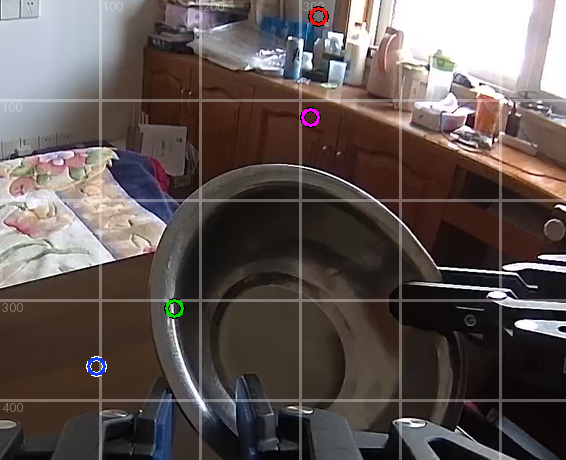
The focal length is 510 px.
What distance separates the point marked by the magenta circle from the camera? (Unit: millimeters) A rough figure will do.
around 1543 millimetres
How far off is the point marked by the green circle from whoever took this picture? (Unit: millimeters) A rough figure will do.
around 153 millimetres
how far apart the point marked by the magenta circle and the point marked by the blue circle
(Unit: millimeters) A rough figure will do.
around 1293 millimetres
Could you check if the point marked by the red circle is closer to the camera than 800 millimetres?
no
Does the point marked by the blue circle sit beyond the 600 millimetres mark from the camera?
no
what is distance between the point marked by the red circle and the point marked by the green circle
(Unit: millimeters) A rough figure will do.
around 1964 millimetres
